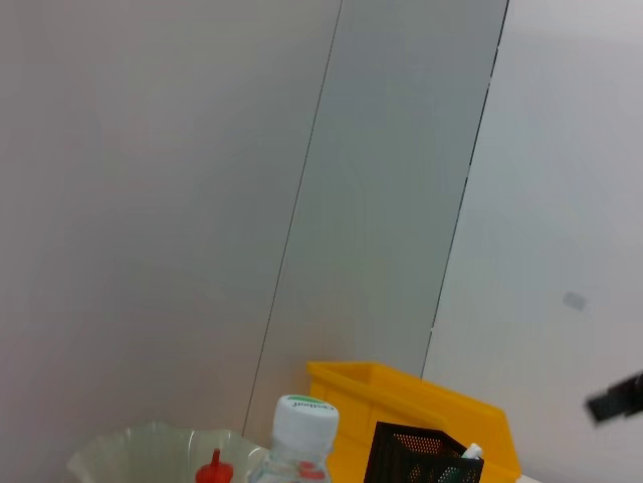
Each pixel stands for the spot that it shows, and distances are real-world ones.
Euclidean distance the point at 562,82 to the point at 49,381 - 83.2 centimetres
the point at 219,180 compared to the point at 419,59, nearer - the point at 219,180
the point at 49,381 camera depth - 49.2 centimetres
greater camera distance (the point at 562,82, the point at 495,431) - the point at 562,82
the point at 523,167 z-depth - 96.9 centimetres
